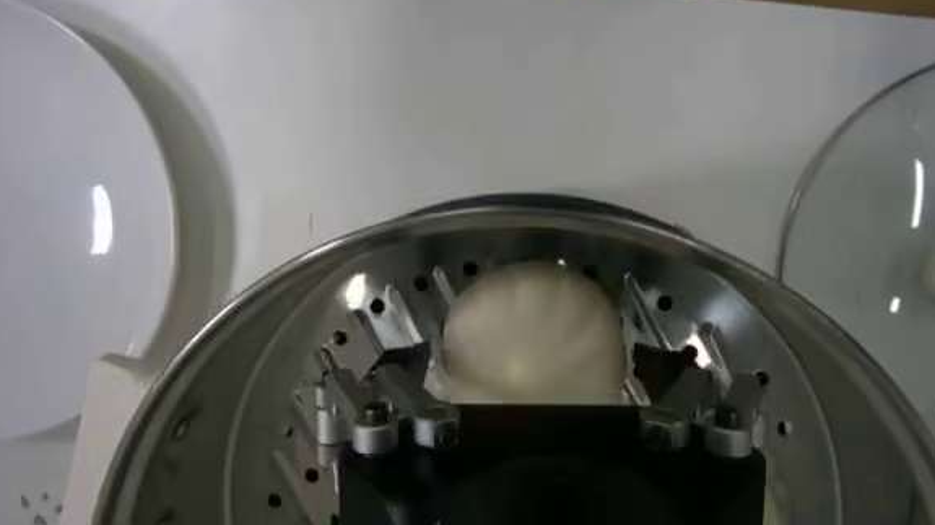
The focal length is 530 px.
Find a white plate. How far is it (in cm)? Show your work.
Location: (77, 202)
Edge pixels: (78, 38), (78, 412)
Apparent size = 412 - 38 = 374 px
Actual size ~ 26.5 cm
Depth = focal length * actual size / apparent size = 530 * 26.5 / 374 = 37.6 cm
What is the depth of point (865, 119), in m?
0.36
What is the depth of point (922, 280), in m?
0.37
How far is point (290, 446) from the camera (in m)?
0.26
